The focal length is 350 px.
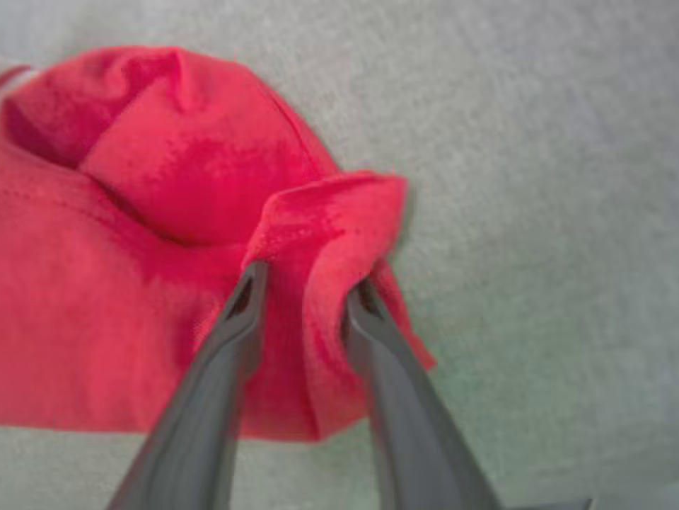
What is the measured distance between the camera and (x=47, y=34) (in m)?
0.151

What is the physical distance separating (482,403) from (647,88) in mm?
98

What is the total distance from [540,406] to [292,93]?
125mm

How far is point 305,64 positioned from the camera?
4.60 inches

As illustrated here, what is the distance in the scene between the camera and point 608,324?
100 mm

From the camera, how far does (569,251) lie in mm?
103

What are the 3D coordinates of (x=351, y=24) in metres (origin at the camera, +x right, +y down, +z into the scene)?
(0.004, -0.078, 0.115)

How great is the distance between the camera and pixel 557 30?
0.102 metres

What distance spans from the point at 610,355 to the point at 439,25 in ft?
0.357

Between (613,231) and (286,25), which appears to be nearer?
(613,231)

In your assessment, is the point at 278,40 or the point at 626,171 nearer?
the point at 626,171

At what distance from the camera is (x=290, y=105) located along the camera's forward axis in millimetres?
116

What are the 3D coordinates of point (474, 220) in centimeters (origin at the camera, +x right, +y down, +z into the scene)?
(3.9, -1.0, 10.6)

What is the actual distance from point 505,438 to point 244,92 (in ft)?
0.438

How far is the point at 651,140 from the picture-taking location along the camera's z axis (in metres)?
0.097

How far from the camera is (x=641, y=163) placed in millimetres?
98

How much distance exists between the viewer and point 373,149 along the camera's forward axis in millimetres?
111

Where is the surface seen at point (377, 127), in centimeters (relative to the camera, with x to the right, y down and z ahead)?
(1.2, -4.0, 11.1)

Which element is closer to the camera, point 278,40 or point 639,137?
point 639,137

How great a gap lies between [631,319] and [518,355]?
0.030 m

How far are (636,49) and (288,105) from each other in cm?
9.9
